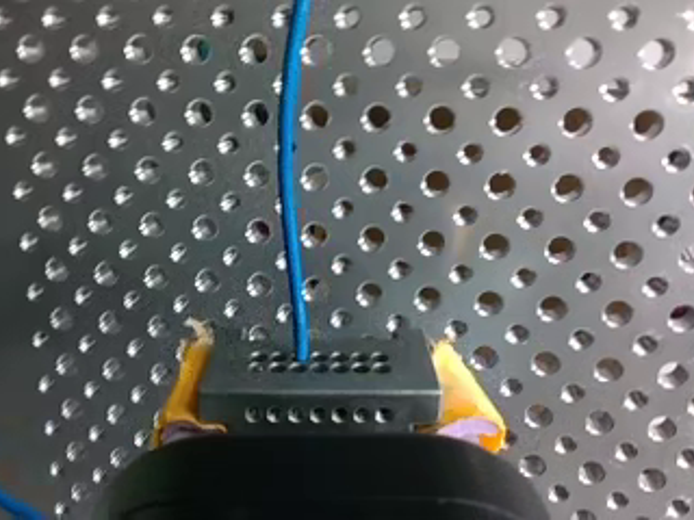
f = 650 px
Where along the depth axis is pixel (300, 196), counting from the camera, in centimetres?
22.2 cm, roughly.

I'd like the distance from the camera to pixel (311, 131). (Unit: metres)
Pixel (311, 131) sits about 0.215 m away.

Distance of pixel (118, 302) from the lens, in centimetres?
Somewhere near 24.2 cm.

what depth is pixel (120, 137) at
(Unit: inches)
I'd estimate 8.9 in.

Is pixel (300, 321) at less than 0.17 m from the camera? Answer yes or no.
Yes

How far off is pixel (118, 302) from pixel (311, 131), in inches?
My estimate is 3.9 in.

